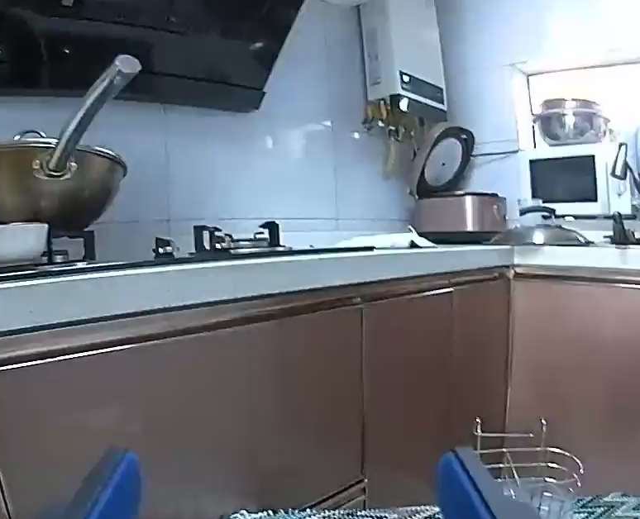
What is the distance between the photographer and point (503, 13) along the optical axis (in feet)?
5.723

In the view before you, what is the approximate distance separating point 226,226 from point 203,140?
0.234m

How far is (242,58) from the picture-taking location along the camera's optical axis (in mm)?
1181

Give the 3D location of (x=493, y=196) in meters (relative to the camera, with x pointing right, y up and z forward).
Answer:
(0.581, 0.221, 1.634)

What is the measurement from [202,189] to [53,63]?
0.499 m

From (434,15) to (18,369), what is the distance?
6.234 feet

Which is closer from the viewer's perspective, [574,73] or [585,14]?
[585,14]

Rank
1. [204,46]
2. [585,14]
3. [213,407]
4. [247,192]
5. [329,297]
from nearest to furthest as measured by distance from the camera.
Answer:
[213,407], [329,297], [204,46], [247,192], [585,14]

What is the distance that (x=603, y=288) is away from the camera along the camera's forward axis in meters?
1.065

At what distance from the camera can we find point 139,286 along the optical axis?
0.525 metres

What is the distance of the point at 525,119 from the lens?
5.724 ft

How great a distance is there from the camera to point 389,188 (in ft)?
5.898

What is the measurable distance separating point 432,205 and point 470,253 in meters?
0.679

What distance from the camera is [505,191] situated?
180.6 cm

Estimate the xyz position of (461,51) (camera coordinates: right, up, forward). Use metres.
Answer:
(0.573, 0.847, 1.876)

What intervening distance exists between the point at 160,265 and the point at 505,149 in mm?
1562

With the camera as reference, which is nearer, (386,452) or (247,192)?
(386,452)

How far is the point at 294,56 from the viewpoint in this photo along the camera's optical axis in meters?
1.491

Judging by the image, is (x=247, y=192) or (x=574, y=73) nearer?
(x=247, y=192)

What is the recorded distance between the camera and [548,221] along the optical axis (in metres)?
1.358

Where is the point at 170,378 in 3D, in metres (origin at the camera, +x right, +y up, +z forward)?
(-0.172, -0.135, 0.557)

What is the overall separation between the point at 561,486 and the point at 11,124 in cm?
114.3

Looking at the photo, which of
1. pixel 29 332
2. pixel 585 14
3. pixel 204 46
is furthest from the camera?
pixel 585 14
